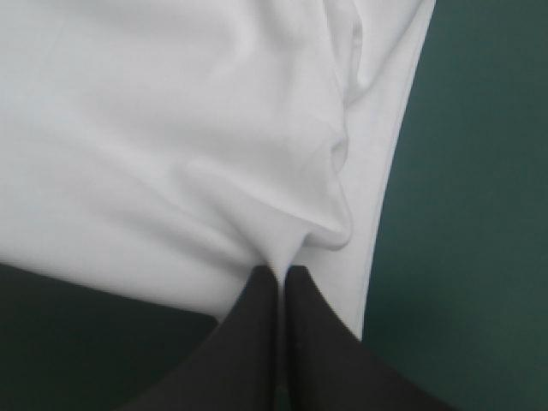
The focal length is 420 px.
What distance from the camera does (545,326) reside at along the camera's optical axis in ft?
0.529

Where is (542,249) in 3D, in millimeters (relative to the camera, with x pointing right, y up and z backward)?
(105, -25, -166)

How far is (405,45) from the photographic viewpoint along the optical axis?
0.599 feet

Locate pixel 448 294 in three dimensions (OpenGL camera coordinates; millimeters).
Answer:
(69, -43, -167)

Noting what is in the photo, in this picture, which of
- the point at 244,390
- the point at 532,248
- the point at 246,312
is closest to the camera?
the point at 244,390

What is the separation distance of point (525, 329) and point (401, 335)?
0.151ft

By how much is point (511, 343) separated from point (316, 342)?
121 millimetres

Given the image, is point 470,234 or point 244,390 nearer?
point 244,390

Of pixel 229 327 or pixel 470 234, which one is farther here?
pixel 470 234

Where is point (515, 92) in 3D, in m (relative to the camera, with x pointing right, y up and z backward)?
(0.100, 0.038, -0.177)

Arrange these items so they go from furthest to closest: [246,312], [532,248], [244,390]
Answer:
1. [532,248]
2. [246,312]
3. [244,390]

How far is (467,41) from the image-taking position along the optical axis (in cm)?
18.1

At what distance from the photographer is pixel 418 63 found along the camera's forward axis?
0.182 m

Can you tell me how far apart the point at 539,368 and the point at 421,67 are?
0.416ft

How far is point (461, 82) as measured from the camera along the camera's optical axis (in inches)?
7.06

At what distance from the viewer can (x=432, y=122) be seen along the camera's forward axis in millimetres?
178

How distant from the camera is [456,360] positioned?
16.4cm

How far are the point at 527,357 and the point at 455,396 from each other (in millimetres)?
30

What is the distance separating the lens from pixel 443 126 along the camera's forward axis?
0.178 m

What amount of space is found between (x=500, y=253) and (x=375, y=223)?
0.049m

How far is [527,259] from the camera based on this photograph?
0.546 feet

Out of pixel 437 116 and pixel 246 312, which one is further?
pixel 437 116

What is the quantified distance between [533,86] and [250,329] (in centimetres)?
16.1
